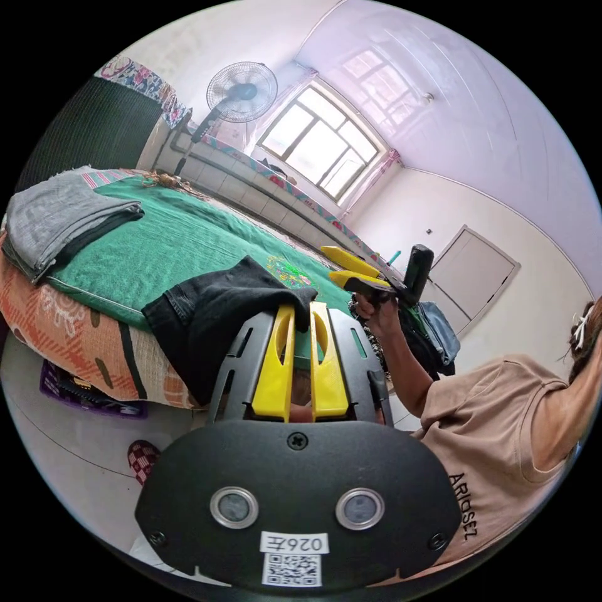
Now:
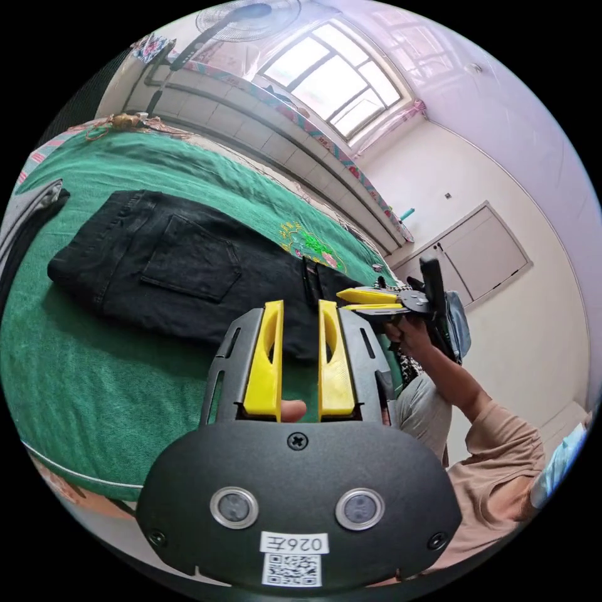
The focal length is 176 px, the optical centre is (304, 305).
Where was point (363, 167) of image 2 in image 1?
[351, 223]
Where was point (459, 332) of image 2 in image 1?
[442, 334]
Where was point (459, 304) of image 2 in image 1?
[439, 312]
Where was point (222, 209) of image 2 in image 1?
[231, 241]
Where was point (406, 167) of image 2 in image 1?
[389, 216]
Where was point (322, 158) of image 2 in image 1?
[309, 217]
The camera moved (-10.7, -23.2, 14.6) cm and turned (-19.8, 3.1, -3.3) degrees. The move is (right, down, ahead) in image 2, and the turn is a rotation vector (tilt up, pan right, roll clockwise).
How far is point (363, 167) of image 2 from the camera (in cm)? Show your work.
Same point in image 1: (351, 223)
Lens distortion: too large to triangulate
Depth ~ 293.9 cm
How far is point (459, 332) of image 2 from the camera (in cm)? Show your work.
Same point in image 1: (442, 334)
Lens distortion: too large to triangulate
Depth ~ 73.5 cm
